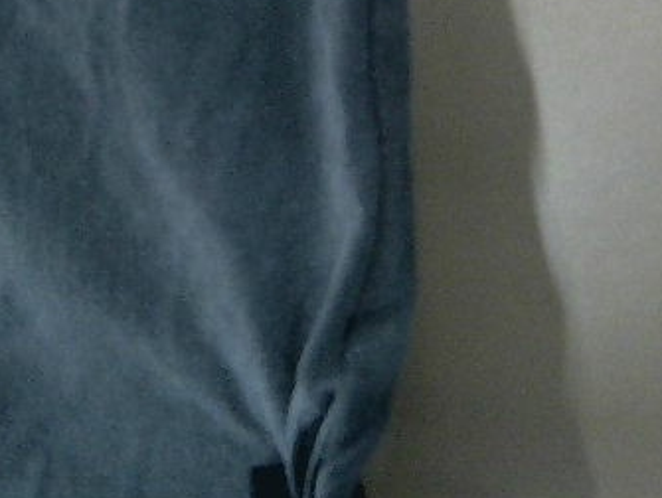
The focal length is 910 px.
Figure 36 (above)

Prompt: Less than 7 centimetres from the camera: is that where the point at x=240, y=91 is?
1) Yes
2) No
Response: 2) No

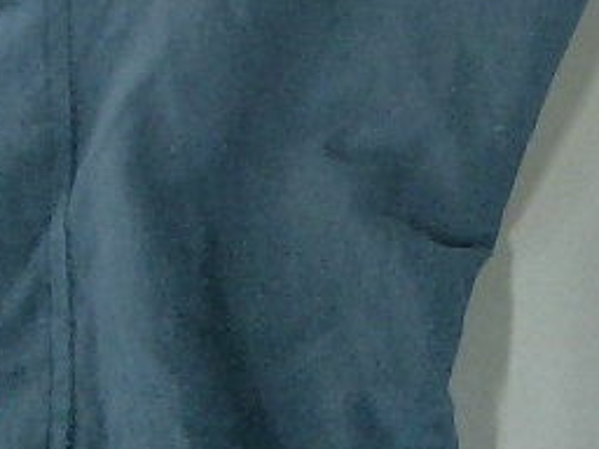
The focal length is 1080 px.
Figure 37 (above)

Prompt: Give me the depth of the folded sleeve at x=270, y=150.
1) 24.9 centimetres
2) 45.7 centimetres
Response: 1) 24.9 centimetres

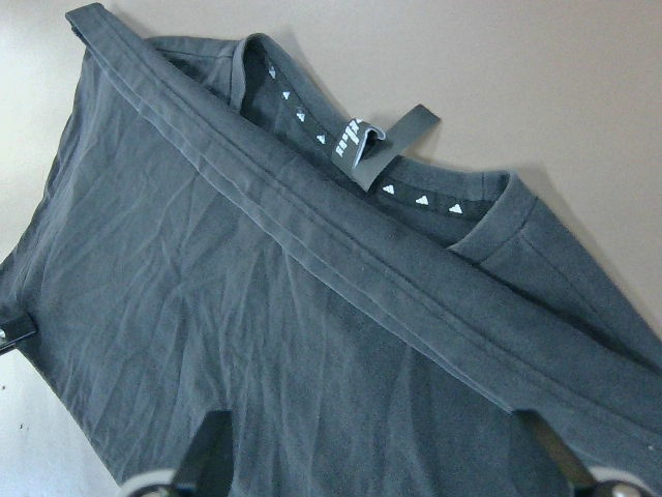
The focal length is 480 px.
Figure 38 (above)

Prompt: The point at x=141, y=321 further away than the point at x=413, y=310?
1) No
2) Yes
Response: 2) Yes

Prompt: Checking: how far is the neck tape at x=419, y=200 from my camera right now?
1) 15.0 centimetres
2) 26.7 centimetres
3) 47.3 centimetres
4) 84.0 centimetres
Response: 2) 26.7 centimetres

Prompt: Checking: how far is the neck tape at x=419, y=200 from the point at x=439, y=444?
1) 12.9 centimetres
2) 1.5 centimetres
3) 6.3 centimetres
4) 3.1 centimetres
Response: 1) 12.9 centimetres

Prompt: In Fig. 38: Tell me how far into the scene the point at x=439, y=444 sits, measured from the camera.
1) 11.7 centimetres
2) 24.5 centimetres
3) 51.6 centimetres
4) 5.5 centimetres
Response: 2) 24.5 centimetres

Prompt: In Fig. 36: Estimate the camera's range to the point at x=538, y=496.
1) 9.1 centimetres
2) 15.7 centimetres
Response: 2) 15.7 centimetres

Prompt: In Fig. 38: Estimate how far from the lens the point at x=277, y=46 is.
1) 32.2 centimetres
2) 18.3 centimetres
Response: 1) 32.2 centimetres

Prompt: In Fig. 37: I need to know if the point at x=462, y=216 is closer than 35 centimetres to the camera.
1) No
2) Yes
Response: 2) Yes

